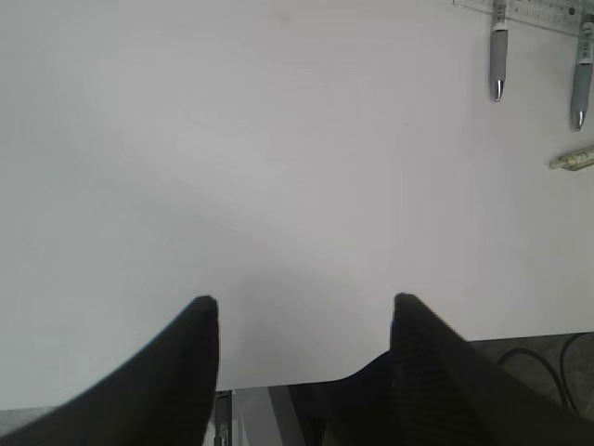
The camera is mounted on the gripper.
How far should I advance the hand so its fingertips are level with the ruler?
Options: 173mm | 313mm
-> 313mm
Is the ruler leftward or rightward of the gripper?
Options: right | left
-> right
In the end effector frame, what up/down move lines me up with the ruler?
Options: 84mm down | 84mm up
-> 84mm up
